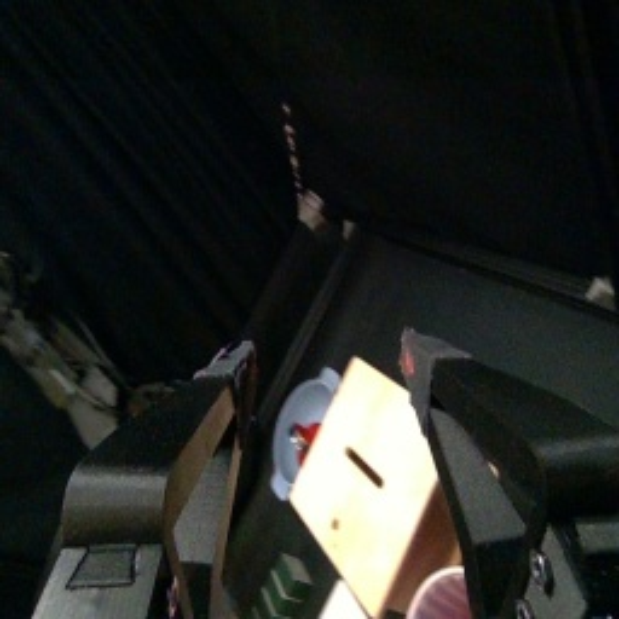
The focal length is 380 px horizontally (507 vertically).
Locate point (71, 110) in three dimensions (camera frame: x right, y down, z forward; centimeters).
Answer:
(-38.9, -24.8, 61.7)

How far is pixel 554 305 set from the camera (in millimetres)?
434

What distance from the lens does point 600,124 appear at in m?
0.273

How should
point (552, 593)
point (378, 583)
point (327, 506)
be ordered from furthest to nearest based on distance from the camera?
point (327, 506) > point (378, 583) > point (552, 593)

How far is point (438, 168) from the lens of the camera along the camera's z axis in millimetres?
450

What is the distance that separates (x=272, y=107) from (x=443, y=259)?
335 mm

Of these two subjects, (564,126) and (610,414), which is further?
(610,414)

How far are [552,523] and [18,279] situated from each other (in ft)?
2.335

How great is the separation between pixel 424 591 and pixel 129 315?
62.4 centimetres

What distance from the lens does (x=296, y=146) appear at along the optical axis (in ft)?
2.214

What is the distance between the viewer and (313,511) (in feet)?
1.382

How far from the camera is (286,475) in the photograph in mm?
560

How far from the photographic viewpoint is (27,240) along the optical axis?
0.620 meters

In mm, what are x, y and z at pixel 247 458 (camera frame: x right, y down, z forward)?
(-18, 34, 117)

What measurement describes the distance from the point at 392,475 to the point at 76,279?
598 millimetres

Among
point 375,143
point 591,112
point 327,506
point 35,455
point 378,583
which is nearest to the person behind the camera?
point 591,112

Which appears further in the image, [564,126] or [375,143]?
[375,143]

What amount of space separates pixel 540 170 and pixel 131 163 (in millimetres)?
628

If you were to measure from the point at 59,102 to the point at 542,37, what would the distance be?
0.672 m

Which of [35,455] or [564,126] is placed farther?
[35,455]

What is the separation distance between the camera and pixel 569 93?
27.5 centimetres

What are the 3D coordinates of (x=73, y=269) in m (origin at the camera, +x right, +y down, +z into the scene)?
(-0.412, -0.055, 0.662)

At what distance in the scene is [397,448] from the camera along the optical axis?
379 millimetres
